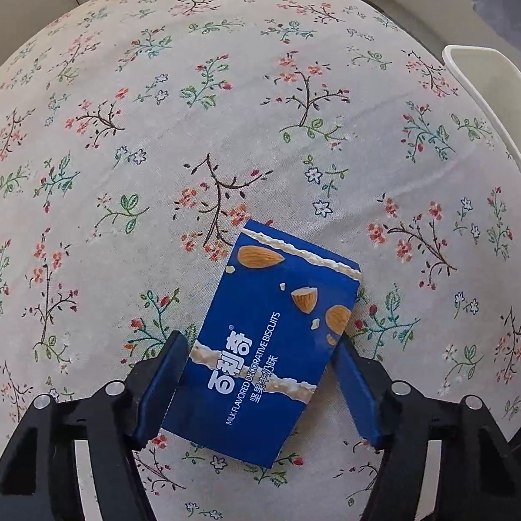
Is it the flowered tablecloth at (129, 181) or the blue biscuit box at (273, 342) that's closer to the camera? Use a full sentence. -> In the depth comparison of the flowered tablecloth at (129, 181) and the blue biscuit box at (273, 342), the closer one is the blue biscuit box.
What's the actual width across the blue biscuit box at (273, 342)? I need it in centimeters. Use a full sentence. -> To fit around the blue biscuit box at (273, 342), the fingers should spread 5.4 centimeters.
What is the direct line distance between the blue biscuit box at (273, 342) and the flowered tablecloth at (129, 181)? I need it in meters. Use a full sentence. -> The blue biscuit box at (273, 342) and the flowered tablecloth at (129, 181) sit about 0.113 meters from each other.
